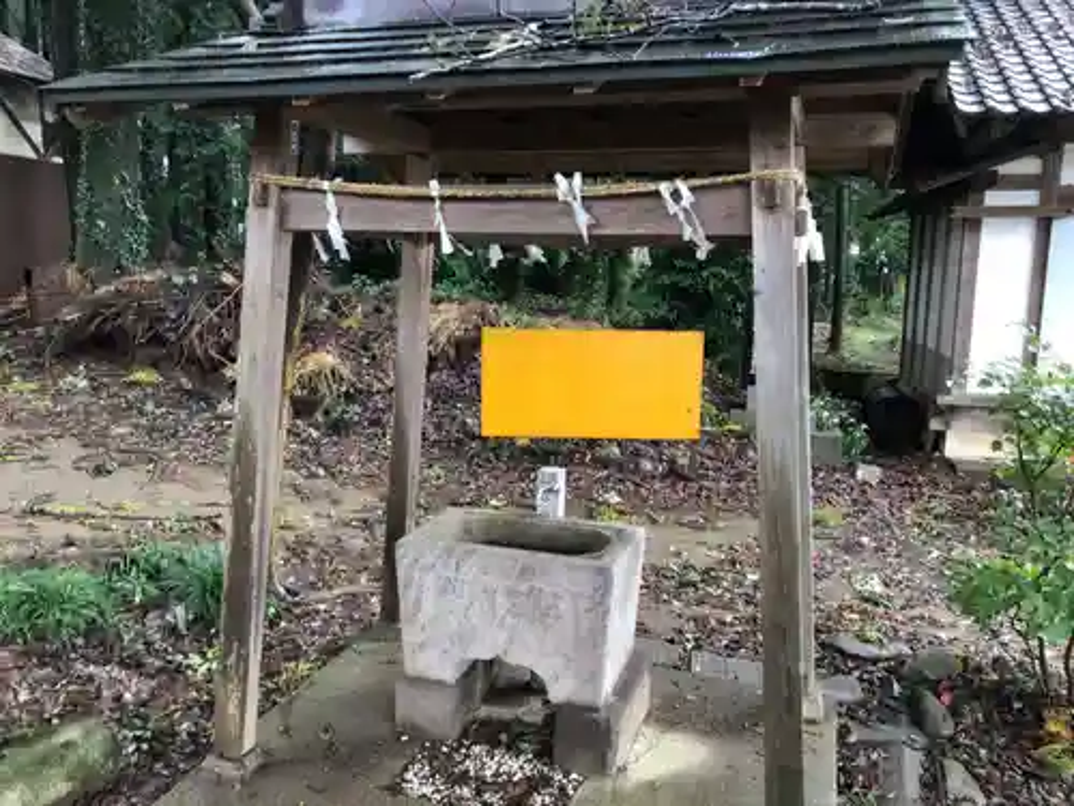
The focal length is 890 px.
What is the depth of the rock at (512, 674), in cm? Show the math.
Edges: (491, 675), (533, 675)
True span ≈ 21.1 cm
Span in pixels = 533 - 491 = 42 px
Depth = focal length · true span / span in pixels = 890 · 21.1 / 42 = 447.1 cm
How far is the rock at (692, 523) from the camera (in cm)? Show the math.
Edges: (676, 522), (712, 522)
True span ≈ 34.1 cm
Span in pixels = 712 - 676 = 36 px
Depth = focal length · true span / span in pixels = 890 · 34.1 / 36 = 843.0 cm
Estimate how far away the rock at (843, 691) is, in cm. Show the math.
Edges: (820, 689), (861, 689)
True span ≈ 23.2 cm
Span in pixels = 861 - 820 = 41 px
Depth = focal length · true span / span in pixels = 890 · 23.2 / 41 = 503.6 cm
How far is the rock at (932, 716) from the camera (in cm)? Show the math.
Edges: (910, 692), (952, 735)
True span ≈ 31.5 cm
Span in pixels = √((952 - 910)² + (735 - 692)²) = 60 px
Depth = focal length · true span / span in pixels = 890 · 31.5 / 60 = 467.2 cm
